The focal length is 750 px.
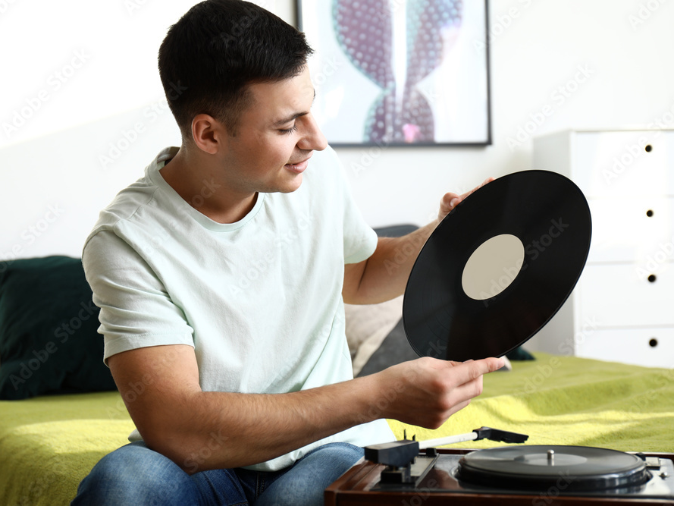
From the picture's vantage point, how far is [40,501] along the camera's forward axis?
1344 mm

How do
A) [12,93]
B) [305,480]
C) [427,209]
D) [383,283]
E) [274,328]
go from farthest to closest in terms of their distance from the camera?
1. [427,209]
2. [12,93]
3. [383,283]
4. [274,328]
5. [305,480]

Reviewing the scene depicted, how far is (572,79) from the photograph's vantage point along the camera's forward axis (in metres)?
3.17

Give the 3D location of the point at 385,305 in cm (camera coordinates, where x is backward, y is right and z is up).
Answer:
(-241, 16, -17)

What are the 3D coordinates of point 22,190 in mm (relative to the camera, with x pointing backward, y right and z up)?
(-2536, -1065, 211)

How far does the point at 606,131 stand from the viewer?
111 inches

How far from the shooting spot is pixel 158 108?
270cm

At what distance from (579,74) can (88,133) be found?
201 cm

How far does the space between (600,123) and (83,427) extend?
247 centimetres

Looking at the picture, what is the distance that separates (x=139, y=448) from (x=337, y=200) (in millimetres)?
558

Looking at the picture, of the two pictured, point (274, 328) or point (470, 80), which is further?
point (470, 80)

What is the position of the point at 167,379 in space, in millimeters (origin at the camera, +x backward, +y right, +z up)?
(-987, -224, -167)

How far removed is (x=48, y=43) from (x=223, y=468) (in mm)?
2018

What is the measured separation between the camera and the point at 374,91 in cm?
296

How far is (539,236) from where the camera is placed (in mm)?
966

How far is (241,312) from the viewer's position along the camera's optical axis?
45.2 inches

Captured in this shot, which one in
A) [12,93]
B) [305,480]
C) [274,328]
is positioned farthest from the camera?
[12,93]

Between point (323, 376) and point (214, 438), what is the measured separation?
296 mm

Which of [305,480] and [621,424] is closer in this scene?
[305,480]

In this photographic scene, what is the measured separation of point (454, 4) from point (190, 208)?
2176mm

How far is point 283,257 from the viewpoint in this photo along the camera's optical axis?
1.23 meters

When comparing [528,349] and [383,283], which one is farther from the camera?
[528,349]

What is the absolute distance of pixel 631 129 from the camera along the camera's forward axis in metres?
2.80
